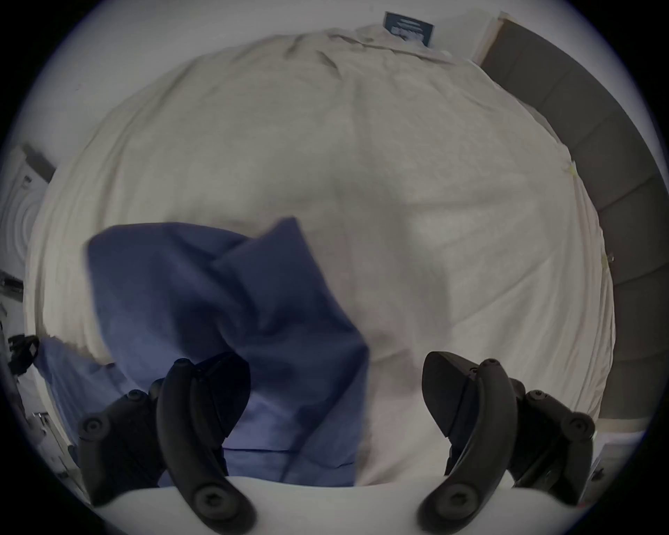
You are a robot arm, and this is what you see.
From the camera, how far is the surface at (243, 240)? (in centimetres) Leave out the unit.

10.9

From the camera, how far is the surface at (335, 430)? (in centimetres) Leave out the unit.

8.5

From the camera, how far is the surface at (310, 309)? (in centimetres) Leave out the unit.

10.3

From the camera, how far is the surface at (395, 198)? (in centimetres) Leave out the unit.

12.3

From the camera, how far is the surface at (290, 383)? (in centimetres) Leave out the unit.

9.3

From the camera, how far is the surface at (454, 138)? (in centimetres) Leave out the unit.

14.9

